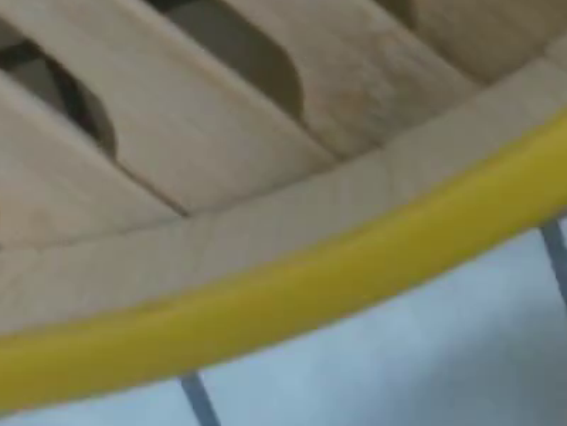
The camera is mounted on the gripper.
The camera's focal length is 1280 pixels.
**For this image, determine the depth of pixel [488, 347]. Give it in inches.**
6.2 in.

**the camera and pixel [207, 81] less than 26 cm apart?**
Yes.

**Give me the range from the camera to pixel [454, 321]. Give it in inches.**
6.2 in.

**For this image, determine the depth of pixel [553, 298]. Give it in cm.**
15.7 cm.

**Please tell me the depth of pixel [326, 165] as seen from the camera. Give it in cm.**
12.6 cm.

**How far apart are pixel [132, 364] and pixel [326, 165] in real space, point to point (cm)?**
4.0 cm.

